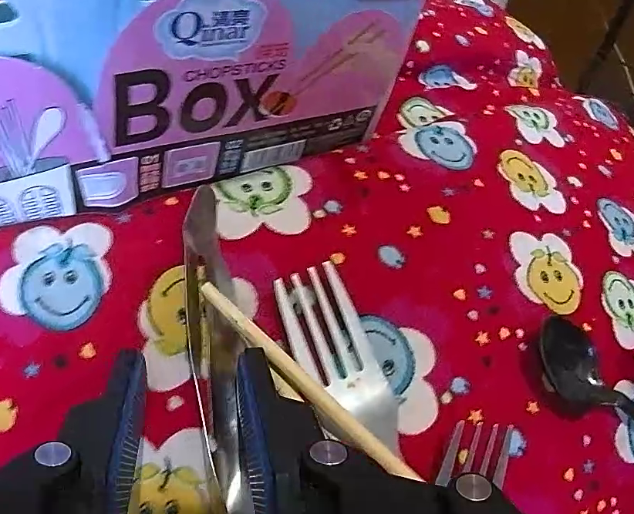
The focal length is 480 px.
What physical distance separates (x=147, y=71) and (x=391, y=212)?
0.098m

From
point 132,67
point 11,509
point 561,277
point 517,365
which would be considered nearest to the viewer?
point 11,509

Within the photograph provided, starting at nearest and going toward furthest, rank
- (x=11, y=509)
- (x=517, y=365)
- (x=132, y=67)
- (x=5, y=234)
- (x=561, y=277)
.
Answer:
(x=11, y=509) → (x=132, y=67) → (x=5, y=234) → (x=517, y=365) → (x=561, y=277)

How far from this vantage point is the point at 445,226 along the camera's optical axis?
6.91 inches

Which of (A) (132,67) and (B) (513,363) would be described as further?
(B) (513,363)

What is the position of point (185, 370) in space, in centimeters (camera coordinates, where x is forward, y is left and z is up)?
(12.4, 3.5, -3.1)

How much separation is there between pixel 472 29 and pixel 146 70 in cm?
24.9

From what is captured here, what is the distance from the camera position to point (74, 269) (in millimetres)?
130

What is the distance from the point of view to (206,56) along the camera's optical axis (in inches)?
4.72

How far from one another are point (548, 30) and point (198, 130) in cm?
133.1

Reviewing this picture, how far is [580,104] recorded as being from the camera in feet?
0.868

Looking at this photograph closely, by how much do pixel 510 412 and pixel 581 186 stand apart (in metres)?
0.132

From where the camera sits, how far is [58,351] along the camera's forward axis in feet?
0.380

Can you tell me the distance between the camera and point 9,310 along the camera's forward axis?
0.117 metres

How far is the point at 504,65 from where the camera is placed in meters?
0.290

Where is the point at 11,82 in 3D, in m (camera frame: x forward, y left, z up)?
(0.093, 0.072, 0.043)

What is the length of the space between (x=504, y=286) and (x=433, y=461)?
0.231 feet

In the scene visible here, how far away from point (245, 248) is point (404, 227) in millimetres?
59

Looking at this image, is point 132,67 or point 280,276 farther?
point 280,276

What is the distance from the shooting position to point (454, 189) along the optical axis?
0.616ft

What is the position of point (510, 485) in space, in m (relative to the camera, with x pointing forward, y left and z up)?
(0.127, -0.063, -0.068)

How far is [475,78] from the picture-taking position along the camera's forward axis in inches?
11.04

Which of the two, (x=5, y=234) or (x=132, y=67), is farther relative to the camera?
(x=5, y=234)
